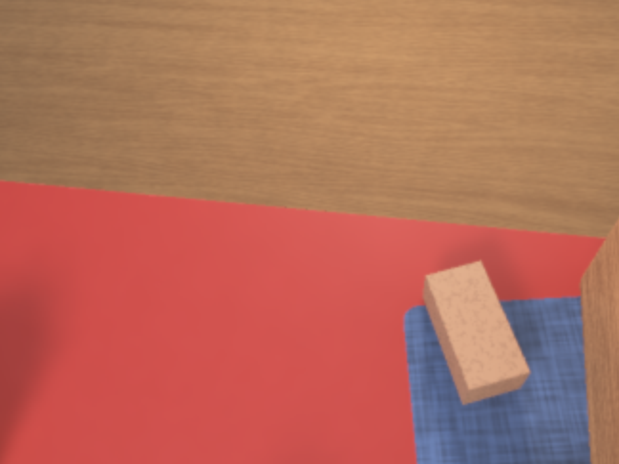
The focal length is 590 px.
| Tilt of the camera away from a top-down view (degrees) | 32 |
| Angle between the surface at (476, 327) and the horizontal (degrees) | 0 |
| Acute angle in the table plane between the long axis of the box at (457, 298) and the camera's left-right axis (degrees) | 77 |
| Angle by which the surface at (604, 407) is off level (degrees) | 90 |
